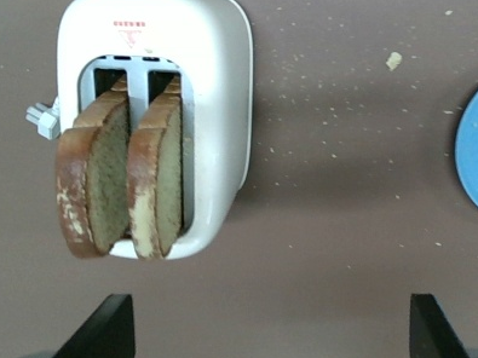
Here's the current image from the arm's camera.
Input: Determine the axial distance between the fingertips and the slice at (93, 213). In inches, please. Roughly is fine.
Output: About 6in
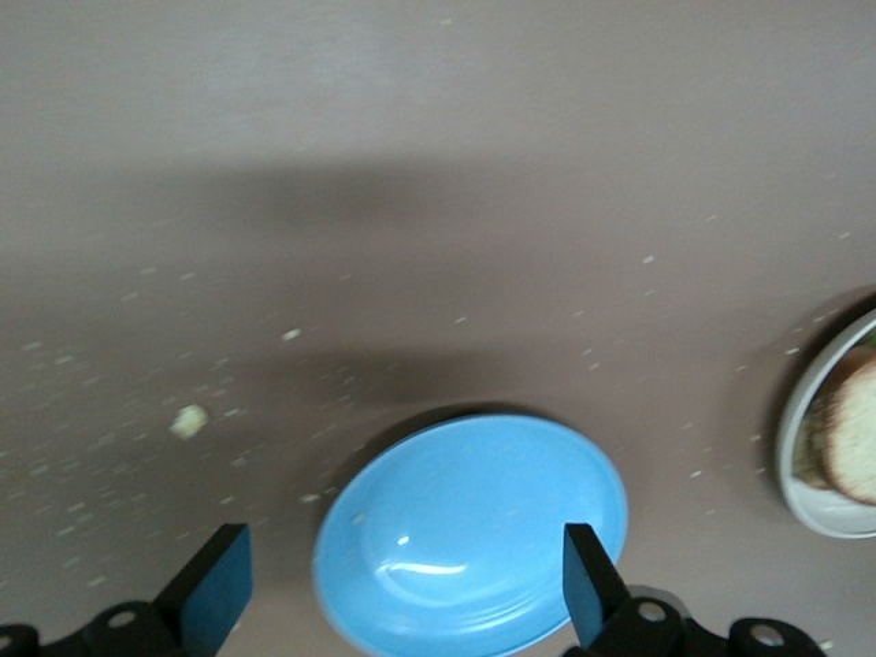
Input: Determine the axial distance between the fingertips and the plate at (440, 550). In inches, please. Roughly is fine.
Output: About 7in
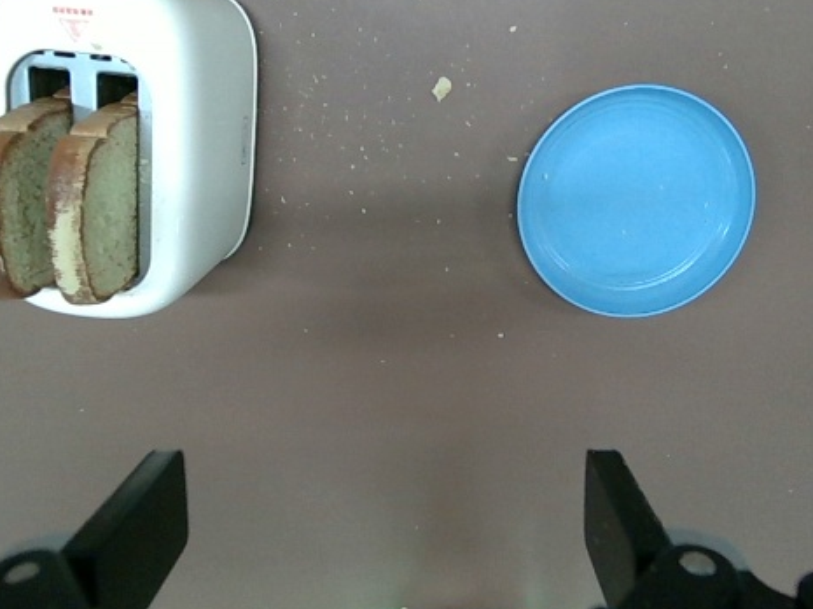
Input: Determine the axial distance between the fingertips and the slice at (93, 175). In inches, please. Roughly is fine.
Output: About 8in
